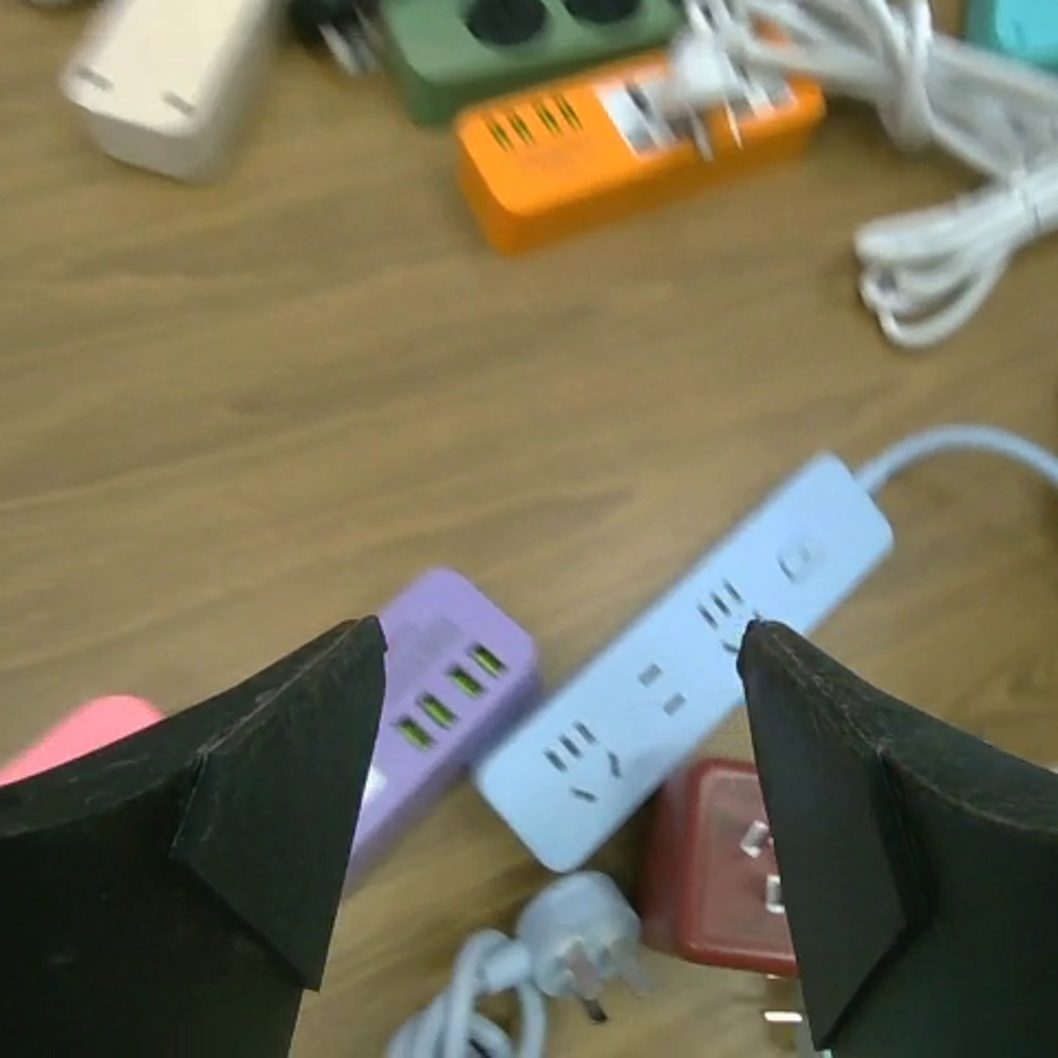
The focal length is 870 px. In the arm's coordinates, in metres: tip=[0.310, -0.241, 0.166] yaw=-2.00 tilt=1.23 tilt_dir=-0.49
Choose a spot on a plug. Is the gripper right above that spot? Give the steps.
Plug: at (578, 931)
Spot straight below the gripper: (513, 728)
Offset right in the picture ≈ 0.020 m
Offset up in the picture ≈ -0.059 m
Picture right, in the arm's axes = (cos(yaw), sin(yaw)) = (cos(-2.00), sin(-2.00)) = (-0.416, -0.909)
Picture up, in the arm's axes = (-sin(yaw), cos(yaw)) = (0.909, -0.416)
Move = offset right × picture right + offset up × picture up = 0.020 × (-0.416, -0.909) + (-0.059) × (0.909, -0.416) = (-0.062, 0.006) m
Goal = tip + move = (0.310, -0.241) + (-0.062, 0.006) = (0.248, -0.235) m
Length of the move = √((-0.062)² + 0.006²) = 0.062 m
Lined up (within 0.02 m)? 0.062 ≥ 0.02, so no
